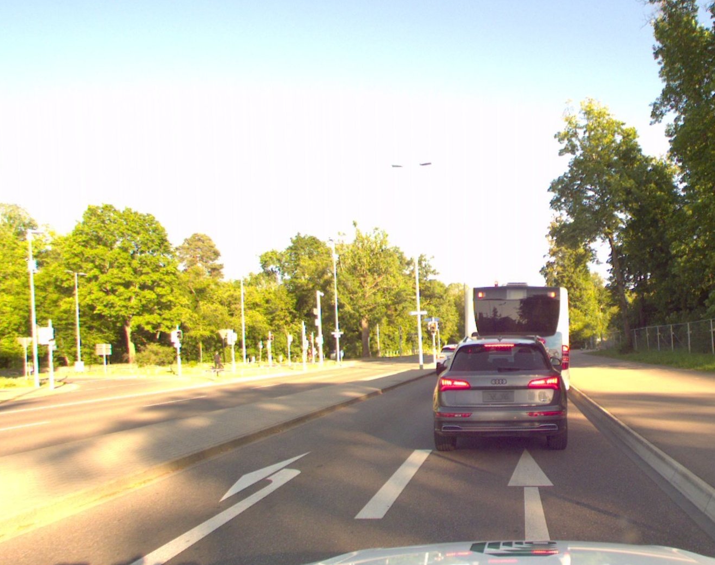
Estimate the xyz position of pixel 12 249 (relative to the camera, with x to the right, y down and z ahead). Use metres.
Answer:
(-43.21, -3.46, 86.76)

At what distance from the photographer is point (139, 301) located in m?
77.5

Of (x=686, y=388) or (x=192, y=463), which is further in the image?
(x=686, y=388)

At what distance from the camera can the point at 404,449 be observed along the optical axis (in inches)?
298

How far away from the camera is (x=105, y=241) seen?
78.5m

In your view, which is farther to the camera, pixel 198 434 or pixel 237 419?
pixel 237 419

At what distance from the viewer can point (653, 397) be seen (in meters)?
10.2

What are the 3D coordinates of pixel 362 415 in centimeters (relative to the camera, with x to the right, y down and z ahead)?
(20, 284, 1154)

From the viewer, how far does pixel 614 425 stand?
788 cm

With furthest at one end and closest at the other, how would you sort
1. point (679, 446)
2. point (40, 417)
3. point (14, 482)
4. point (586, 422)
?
point (40, 417)
point (586, 422)
point (14, 482)
point (679, 446)

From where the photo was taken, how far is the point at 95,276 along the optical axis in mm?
80340

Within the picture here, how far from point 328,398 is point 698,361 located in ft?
47.7

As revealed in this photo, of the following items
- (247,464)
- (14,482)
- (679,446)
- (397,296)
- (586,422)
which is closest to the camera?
(679,446)

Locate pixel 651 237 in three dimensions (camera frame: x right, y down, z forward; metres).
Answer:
(21.92, -3.62, 36.06)

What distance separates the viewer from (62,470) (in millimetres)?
7157

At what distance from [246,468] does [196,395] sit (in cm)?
1344

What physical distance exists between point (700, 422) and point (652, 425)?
0.75 m

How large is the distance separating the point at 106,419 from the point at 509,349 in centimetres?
1054

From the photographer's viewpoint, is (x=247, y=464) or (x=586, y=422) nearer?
(x=247, y=464)

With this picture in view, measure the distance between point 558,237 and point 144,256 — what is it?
55.1 m

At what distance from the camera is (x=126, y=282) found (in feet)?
264

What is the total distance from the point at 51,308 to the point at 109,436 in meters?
75.4

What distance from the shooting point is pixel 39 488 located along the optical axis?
6.30m
